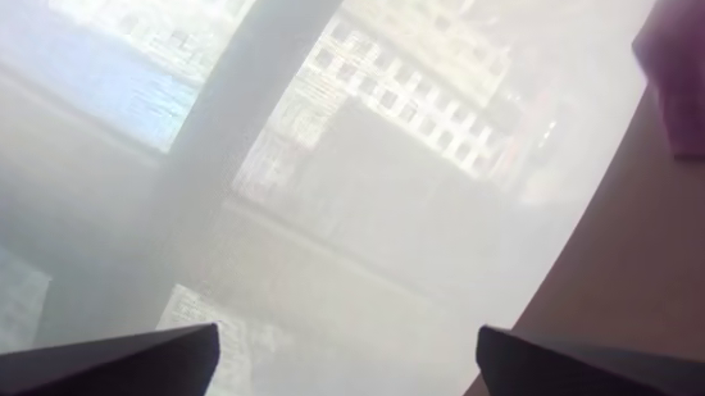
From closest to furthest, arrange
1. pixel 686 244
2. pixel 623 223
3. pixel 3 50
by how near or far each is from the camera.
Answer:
pixel 686 244, pixel 623 223, pixel 3 50

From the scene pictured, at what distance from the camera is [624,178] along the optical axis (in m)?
0.168

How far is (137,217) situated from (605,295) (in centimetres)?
26.3

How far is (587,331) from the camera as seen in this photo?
0.150m

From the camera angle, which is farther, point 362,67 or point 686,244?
point 362,67

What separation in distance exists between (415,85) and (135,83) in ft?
0.600

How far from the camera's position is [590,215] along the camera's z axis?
178 mm

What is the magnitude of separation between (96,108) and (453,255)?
257 millimetres

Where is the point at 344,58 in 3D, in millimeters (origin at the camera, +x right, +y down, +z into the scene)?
(-5, -90, 276)

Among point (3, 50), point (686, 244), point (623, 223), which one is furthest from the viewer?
point (3, 50)

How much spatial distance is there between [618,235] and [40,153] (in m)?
0.330

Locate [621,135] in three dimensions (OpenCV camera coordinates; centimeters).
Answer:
(13.0, -3.2, 18.4)

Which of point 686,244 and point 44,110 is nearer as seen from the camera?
point 686,244

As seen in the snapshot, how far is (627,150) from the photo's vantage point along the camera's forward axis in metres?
0.173

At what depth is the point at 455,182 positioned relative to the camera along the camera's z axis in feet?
0.977

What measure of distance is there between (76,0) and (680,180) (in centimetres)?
34.8

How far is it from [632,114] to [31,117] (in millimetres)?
354

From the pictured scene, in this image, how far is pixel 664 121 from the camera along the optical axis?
155 millimetres

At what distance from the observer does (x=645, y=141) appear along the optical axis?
0.165 meters

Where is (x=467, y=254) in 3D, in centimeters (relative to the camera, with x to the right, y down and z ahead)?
(7.8, 3.8, 29.1)

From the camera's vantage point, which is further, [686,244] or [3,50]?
[3,50]

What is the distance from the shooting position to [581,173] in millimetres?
202

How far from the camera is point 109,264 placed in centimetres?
25.9
